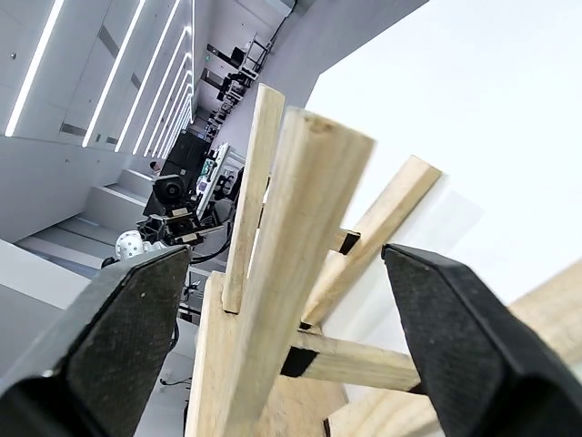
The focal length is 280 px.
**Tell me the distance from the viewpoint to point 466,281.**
65 millimeters

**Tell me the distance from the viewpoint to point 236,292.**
218 millimeters

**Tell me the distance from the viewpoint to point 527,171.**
200 millimeters

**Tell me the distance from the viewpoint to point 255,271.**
75 millimeters

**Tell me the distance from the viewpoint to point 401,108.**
378 millimeters

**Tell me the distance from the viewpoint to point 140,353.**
67 millimeters

